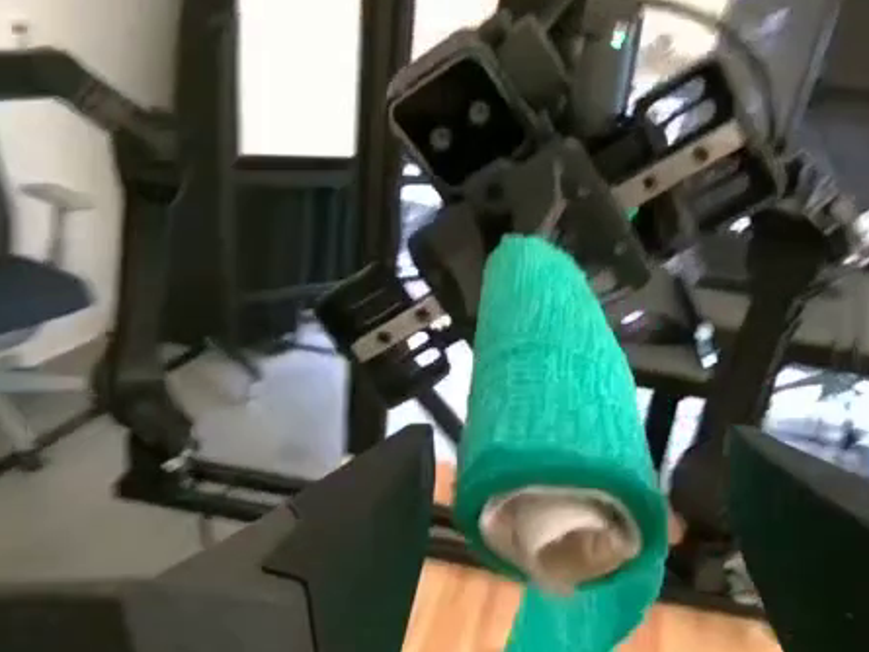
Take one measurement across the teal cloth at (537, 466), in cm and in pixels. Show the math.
Actual size ≈ 3.0 cm
Edge pixels: (457, 485), (645, 441)
Size in pixels = √((645 − 457)² + (485 − 441)²) = 193 px
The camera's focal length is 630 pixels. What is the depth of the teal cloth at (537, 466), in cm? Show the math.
Depth = focal length × actual size ÷ size in pixels = 630 × 3.0 ÷ 193 = 9.8 cm
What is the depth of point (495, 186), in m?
0.220
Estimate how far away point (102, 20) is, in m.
2.246
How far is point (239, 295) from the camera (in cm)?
257.8
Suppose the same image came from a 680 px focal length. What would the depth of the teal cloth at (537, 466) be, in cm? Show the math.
Depth = focal length × actual size ÷ size in pixels = 680 × 3.0 ÷ 193 = 10.6 cm
